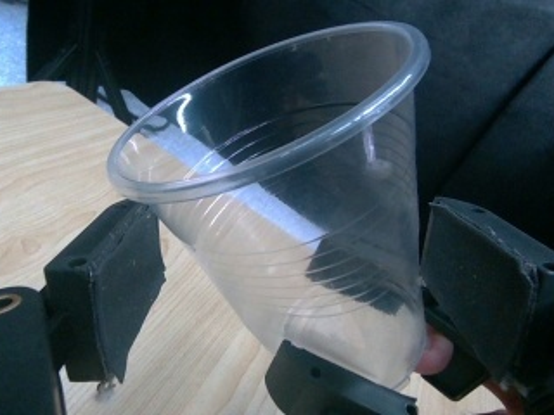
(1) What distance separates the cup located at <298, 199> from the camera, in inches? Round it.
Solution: 3
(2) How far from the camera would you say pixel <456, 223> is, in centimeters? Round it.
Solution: 9
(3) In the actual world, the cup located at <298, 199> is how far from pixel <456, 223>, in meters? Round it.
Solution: 0.04
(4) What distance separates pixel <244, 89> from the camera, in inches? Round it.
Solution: 5
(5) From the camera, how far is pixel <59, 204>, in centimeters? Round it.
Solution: 29
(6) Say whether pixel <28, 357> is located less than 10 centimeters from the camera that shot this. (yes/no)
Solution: yes
